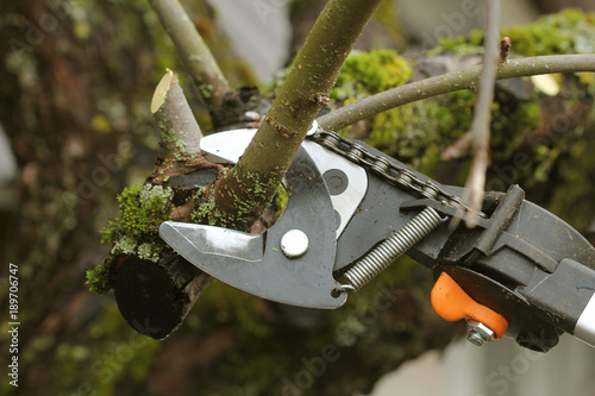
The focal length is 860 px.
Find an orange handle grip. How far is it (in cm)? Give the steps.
Position in the image: (463, 306)
Edges: (433, 288), (505, 330)
Apparent span = √((505 - 433)² + (330 - 288)²) = 83 px
True span ≈ 4.0 cm
Depth = focal length · true span / apparent span = 860 · 4.0 / 83 = 41.4 cm
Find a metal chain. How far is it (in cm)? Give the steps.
Position in the image: (389, 169)
Edges: (308, 136), (487, 217)
Apparent span = √((487 - 308)² + (217 - 136)²) = 196 px
True span ≈ 9.7 cm
Depth = focal length · true span / apparent span = 860 · 9.7 / 196 = 42.6 cm
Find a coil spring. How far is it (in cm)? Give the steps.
Position in the image: (393, 247)
Edges: (349, 283), (437, 212)
Apparent span = √((437 - 349)² + (283 - 212)²) = 113 px
True span ≈ 5.3 cm
Depth = focal length · true span / apparent span = 860 · 5.3 / 113 = 40.3 cm
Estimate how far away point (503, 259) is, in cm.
39.9
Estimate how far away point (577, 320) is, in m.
0.388
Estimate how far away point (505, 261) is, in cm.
39.9
